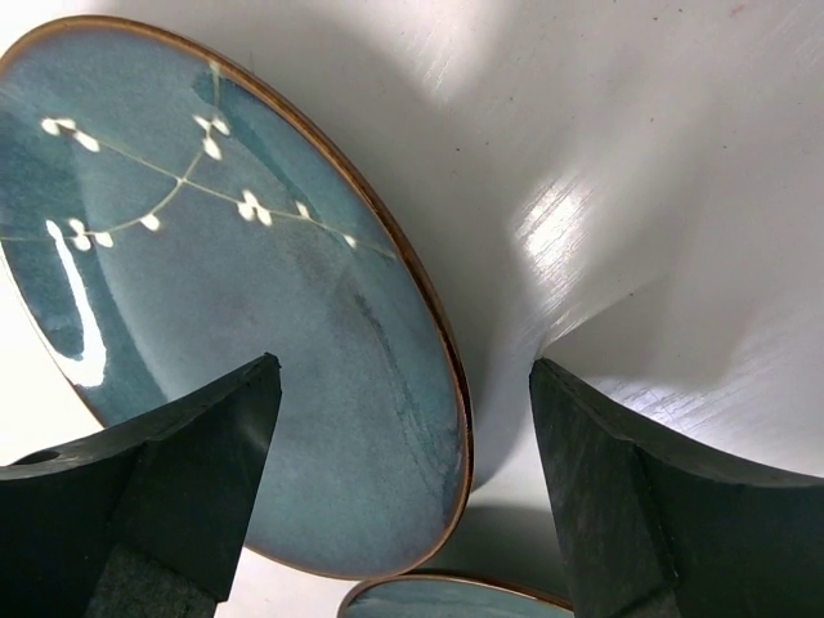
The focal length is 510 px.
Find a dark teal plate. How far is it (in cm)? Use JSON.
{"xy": [187, 231], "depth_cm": 18.0}
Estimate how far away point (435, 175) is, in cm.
13.6
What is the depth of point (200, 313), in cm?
20.0
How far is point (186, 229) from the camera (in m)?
0.18
